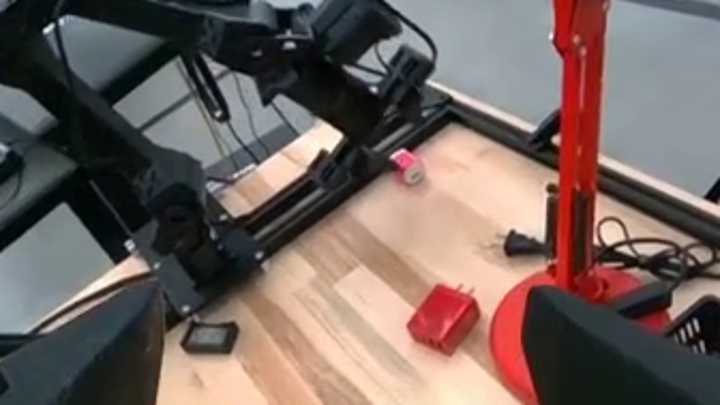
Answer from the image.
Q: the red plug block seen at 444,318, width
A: about 2.0 inches
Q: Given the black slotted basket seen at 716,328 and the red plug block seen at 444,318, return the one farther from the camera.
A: the red plug block
